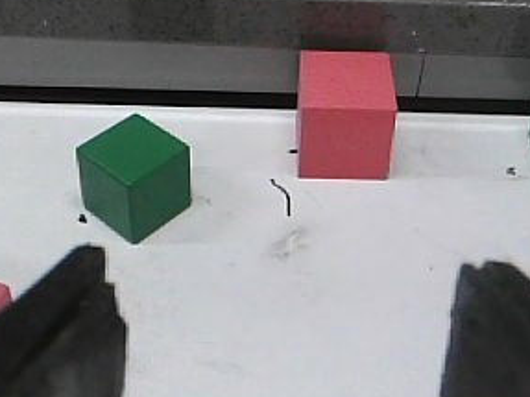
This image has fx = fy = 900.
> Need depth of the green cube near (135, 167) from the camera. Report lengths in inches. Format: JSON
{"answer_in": 20.5}
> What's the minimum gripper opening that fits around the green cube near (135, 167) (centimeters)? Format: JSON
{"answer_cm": 7.0}
